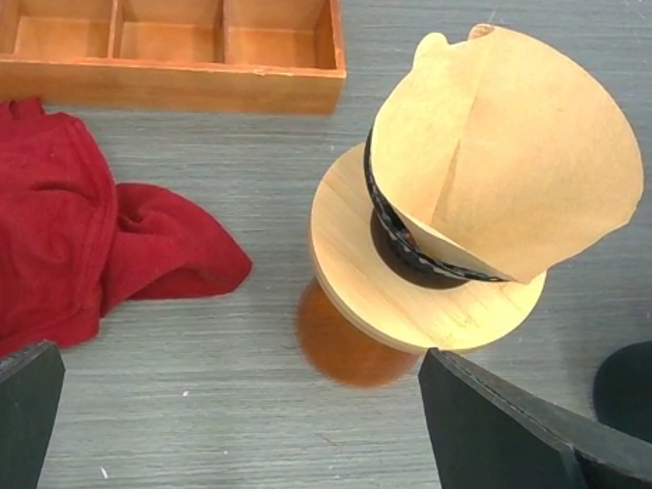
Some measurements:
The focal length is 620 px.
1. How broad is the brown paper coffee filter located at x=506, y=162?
It measures about 9.8 centimetres.
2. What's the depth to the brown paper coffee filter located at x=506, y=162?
It's roughly 27.7 centimetres from the lens.
